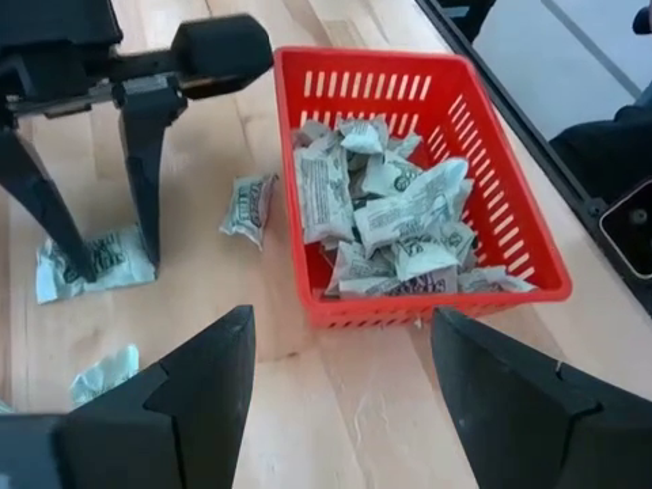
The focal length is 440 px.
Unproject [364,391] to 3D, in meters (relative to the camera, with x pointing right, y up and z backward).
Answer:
(0.017, -0.068, -0.202)

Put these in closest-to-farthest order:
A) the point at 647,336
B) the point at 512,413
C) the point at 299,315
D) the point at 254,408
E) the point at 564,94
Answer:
1. the point at 512,413
2. the point at 254,408
3. the point at 299,315
4. the point at 647,336
5. the point at 564,94

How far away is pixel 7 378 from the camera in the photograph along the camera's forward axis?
0.177 meters

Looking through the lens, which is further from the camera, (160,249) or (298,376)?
(160,249)

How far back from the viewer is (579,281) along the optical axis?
0.256 m

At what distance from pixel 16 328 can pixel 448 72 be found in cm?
25.7

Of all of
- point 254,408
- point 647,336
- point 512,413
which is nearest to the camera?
point 512,413

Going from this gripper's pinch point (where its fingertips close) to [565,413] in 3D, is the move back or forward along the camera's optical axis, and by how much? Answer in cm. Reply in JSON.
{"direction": "back", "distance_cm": 4.9}

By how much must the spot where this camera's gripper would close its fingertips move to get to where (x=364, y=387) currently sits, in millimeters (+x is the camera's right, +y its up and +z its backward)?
(13, -46, -93)

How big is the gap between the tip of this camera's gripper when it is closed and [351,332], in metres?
0.109

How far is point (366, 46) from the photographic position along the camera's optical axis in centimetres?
34.2

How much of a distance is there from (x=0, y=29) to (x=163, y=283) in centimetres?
11.9

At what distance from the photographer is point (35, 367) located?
0.594ft

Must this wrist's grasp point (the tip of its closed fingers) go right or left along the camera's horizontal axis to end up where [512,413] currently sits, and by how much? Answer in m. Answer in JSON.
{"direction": "right", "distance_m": 0.026}

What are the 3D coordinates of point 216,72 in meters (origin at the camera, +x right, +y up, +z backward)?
(-0.049, 0.076, -0.193)

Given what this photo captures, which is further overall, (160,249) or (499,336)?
(160,249)

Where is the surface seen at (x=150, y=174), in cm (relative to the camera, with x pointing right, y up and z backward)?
(-8.1, 3.2, -19.8)

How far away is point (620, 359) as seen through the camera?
0.767ft

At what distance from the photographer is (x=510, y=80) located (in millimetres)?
1726

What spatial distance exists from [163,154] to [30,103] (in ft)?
0.270

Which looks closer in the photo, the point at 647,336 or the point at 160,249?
the point at 160,249

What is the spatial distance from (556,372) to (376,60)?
0.210 metres

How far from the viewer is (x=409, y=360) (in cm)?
21.4

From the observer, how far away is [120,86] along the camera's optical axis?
18.7 centimetres

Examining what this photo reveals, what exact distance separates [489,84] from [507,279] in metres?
0.212

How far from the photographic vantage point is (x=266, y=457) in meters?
0.181

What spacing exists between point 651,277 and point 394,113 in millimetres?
168
